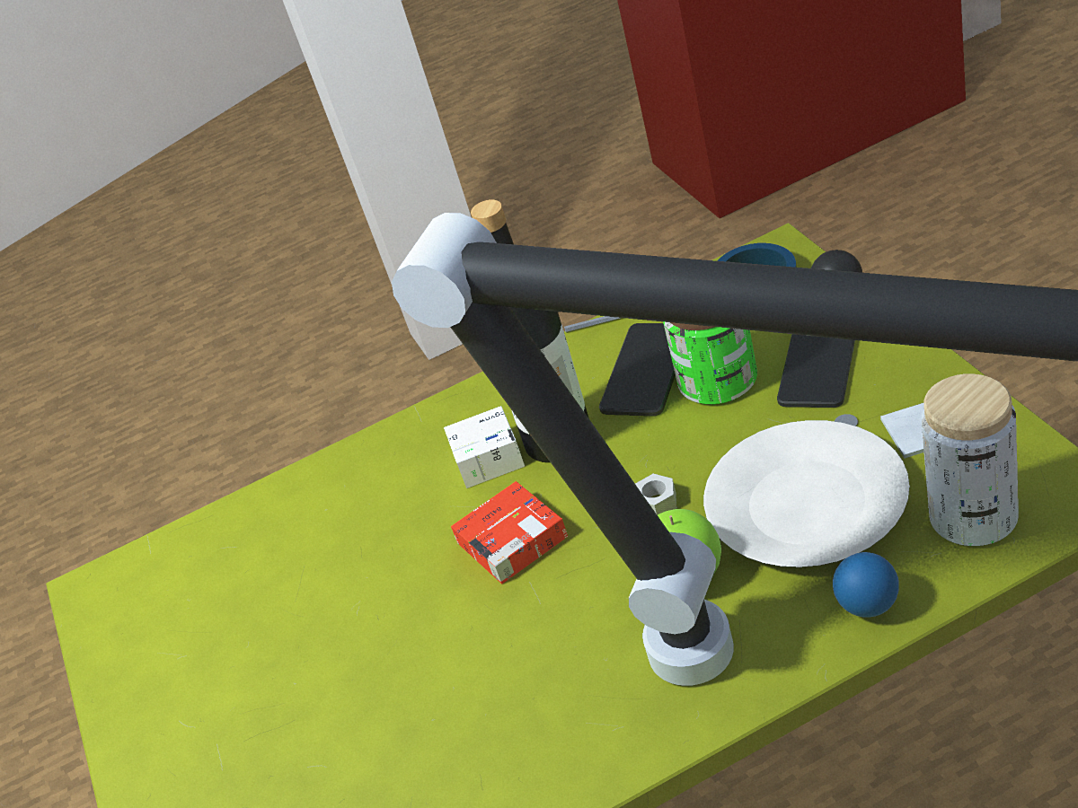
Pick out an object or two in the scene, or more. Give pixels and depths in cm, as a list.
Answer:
- phone [640, 373]: 154.2 cm
- ball [865, 584]: 119.6 cm

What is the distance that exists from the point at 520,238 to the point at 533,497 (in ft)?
5.740

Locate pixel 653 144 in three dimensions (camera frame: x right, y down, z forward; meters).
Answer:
(0.257, -0.583, 3.125)

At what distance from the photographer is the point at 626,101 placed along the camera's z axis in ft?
11.271

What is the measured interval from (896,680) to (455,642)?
0.917m

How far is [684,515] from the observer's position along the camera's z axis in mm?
1280

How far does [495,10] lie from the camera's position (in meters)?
4.012

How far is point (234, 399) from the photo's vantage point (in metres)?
2.899

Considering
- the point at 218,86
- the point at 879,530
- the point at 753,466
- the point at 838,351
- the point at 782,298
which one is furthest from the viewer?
the point at 218,86

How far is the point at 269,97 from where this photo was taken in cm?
393.9

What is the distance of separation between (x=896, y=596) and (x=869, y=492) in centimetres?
14.4

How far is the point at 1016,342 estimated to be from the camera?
882 mm

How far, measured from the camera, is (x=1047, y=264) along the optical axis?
2.603m

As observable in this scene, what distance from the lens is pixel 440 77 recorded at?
12.387 feet

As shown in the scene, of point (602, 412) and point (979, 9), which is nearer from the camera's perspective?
point (602, 412)

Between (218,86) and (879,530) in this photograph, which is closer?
(879,530)

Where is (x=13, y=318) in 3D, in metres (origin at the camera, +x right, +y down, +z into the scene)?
(-1.269, -0.207, 3.362)

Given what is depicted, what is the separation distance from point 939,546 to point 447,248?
564mm
